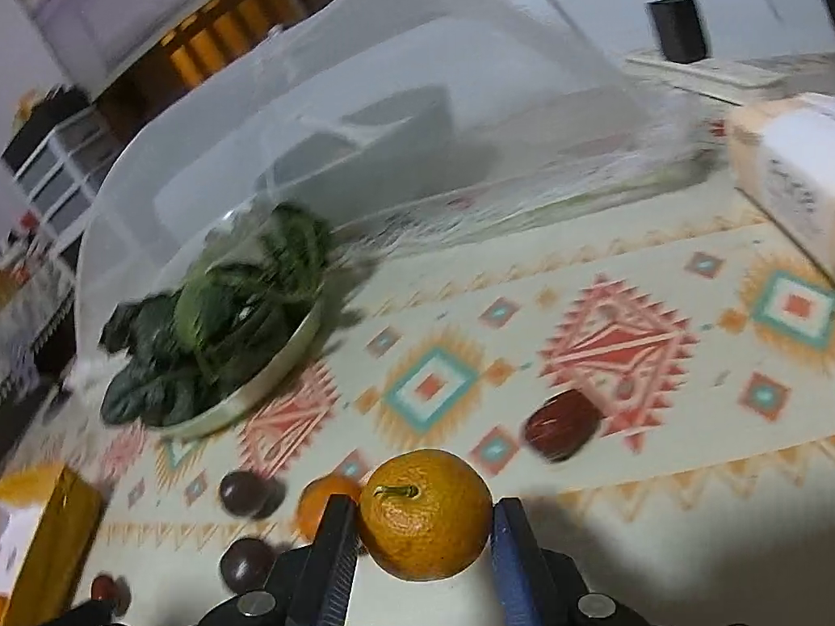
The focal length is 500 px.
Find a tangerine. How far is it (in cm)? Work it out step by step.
Position in the image: (425, 513)
Opposite edges: (359, 515), (492, 515)
Size in the image = 492 − 359 = 133 px
Actual size ≈ 3.1 cm
Distance = focal length × actual size / size in the image = 500 × 3.1 / 133 = 11.7 cm
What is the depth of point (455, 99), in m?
0.314
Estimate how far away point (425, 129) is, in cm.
32.7
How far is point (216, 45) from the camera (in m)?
1.198
